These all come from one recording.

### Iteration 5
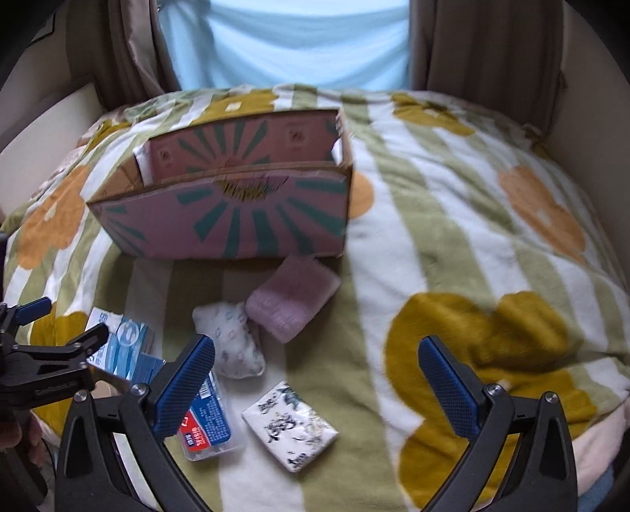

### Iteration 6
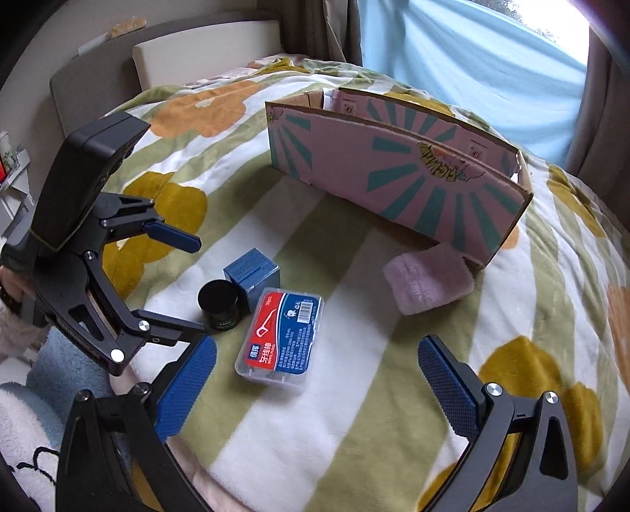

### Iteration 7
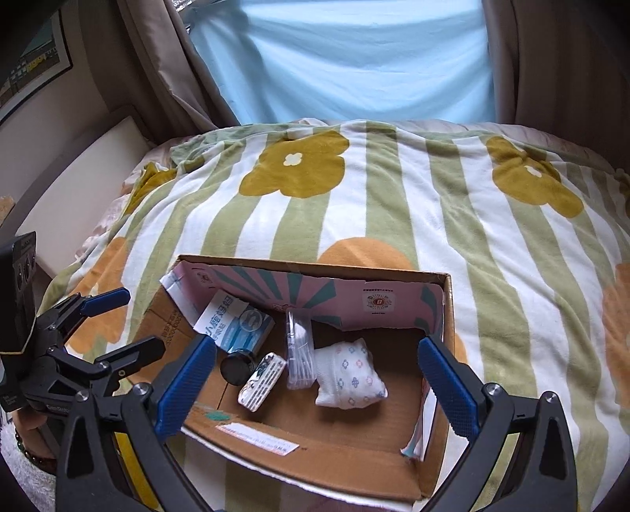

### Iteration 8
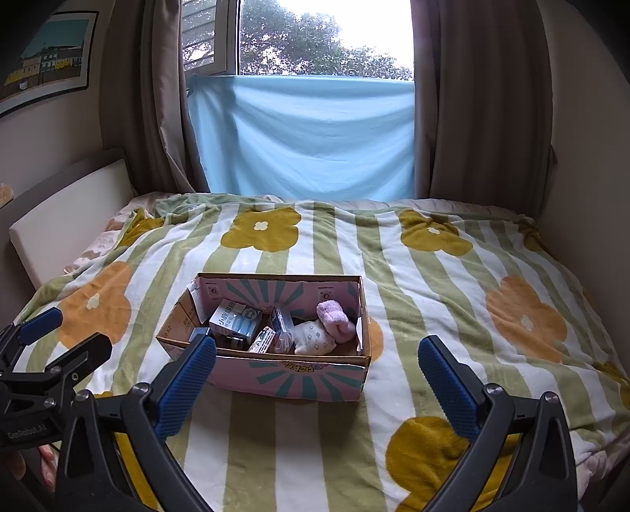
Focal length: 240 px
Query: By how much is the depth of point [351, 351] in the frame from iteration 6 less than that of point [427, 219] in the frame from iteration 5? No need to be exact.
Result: 76 millimeters.
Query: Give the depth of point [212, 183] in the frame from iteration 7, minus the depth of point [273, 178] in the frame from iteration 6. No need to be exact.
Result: 229 millimeters.
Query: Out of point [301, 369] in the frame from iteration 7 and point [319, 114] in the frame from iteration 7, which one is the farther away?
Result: Point [319, 114] in the frame from iteration 7.
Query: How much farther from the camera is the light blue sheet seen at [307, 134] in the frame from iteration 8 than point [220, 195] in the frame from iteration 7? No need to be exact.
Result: 499 millimeters.
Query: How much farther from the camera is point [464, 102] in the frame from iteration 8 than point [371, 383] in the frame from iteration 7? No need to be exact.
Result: 466 millimeters.
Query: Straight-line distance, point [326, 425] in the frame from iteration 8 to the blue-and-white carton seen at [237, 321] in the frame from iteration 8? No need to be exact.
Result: 239 millimeters.
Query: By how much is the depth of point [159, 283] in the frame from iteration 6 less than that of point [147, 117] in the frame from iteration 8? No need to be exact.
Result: 533 millimeters.
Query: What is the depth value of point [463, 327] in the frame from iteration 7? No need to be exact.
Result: 229 millimeters.
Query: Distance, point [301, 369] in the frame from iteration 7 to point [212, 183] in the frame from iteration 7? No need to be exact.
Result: 511 millimeters.
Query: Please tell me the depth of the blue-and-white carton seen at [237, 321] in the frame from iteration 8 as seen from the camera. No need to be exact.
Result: 420 millimeters.
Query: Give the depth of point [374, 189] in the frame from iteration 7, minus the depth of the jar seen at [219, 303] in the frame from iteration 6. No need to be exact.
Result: 222 millimeters.
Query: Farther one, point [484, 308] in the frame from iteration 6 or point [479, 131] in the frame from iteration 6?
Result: Point [479, 131] in the frame from iteration 6.
